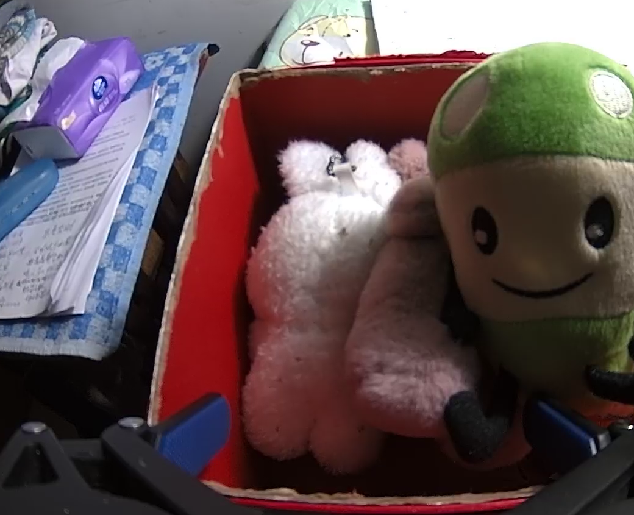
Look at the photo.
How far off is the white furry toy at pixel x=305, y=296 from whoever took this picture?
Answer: 0.179m
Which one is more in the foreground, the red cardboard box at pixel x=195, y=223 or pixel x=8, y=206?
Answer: The red cardboard box at pixel x=195, y=223
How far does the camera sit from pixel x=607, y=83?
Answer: 0.099m
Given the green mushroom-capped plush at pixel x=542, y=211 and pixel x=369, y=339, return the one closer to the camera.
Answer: The green mushroom-capped plush at pixel x=542, y=211
